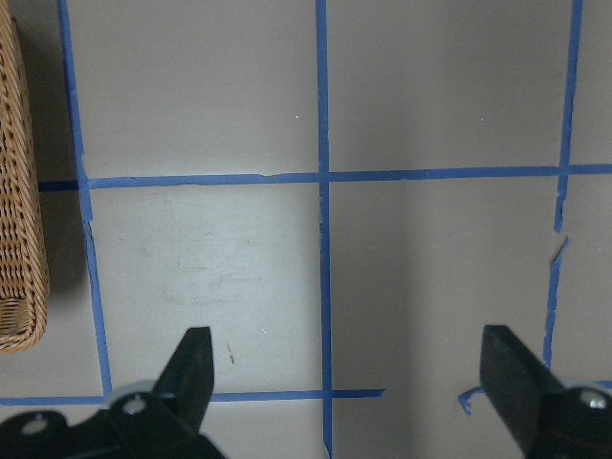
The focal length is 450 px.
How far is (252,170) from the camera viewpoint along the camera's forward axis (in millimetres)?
444

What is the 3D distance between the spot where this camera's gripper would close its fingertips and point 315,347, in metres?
0.33

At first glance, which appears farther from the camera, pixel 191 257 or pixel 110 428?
pixel 191 257

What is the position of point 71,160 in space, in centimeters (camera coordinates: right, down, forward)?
(-23.8, -6.7, 43.9)

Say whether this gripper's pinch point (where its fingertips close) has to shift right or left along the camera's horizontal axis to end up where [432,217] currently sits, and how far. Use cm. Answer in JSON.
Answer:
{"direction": "right", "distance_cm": 10.9}

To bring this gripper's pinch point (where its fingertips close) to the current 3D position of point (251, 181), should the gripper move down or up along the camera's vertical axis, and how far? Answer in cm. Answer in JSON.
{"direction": "up", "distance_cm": 8.6}

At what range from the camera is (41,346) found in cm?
47.6

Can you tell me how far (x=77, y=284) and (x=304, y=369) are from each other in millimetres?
254

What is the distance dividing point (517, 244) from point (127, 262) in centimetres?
40.2

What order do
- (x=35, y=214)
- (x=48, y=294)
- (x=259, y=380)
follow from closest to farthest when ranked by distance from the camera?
1. (x=35, y=214)
2. (x=48, y=294)
3. (x=259, y=380)

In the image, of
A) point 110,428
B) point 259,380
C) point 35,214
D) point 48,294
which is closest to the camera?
point 110,428

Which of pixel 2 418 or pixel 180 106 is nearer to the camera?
pixel 180 106

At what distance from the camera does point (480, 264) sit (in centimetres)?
46.5

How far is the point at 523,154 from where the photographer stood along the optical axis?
44.3 cm

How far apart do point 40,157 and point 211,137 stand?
0.556 ft

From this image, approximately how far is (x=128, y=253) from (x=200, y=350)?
36.4cm

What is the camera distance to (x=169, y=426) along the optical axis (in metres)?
0.09

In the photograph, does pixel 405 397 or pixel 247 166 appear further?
pixel 405 397

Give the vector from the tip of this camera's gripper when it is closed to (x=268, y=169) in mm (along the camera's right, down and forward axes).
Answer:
(-57, -97, 284)

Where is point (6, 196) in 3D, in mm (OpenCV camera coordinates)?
(-291, -30, 421)

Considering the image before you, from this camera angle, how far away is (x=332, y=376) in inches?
19.15

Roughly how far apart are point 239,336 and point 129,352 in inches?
4.70

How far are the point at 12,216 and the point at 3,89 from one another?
0.13 meters

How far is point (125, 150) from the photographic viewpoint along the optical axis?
0.44 meters

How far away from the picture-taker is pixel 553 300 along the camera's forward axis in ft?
1.55

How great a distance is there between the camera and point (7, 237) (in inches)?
16.94

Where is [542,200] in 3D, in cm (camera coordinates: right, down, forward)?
(23.1, -2.9, 45.2)
